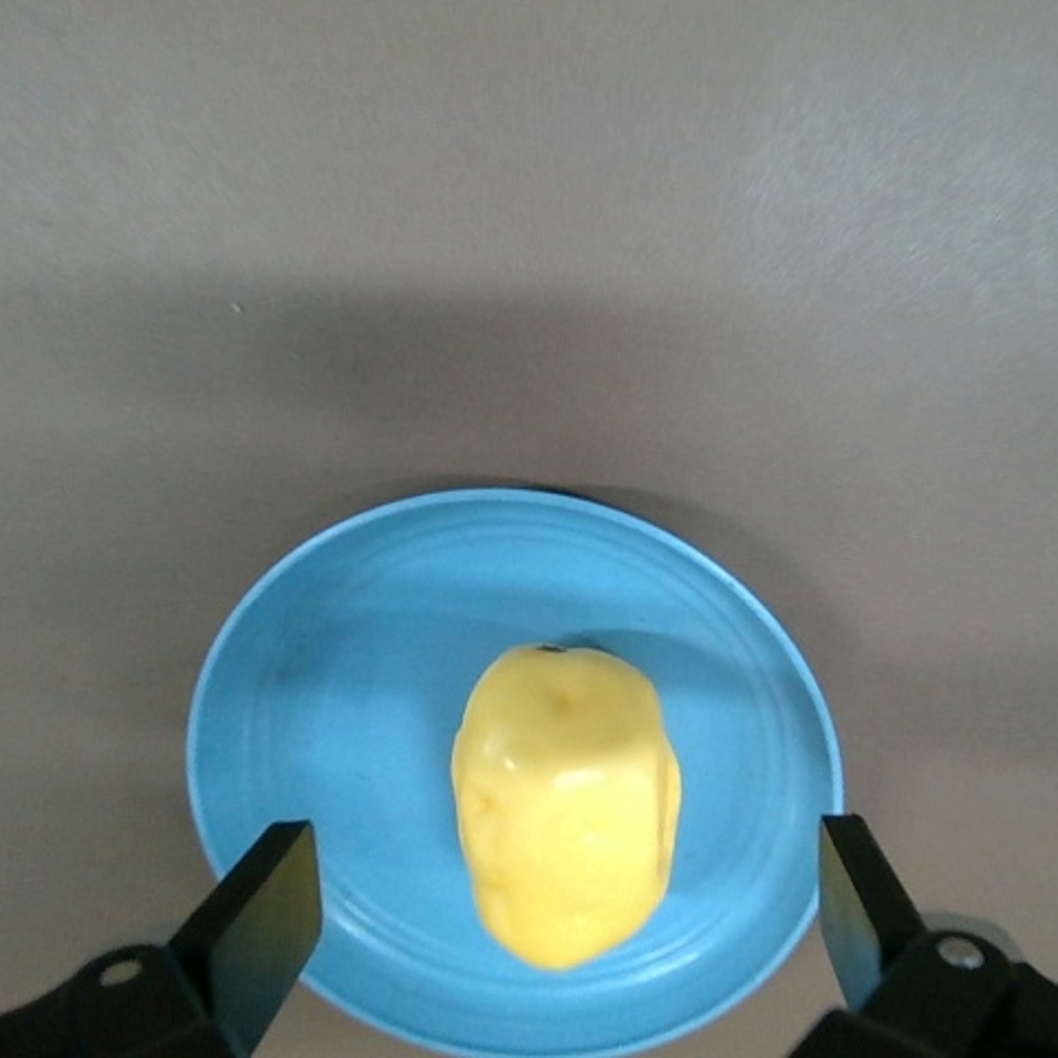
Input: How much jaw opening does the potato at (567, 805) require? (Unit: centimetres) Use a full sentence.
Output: The potato at (567, 805) has a width of 6.1 cm.
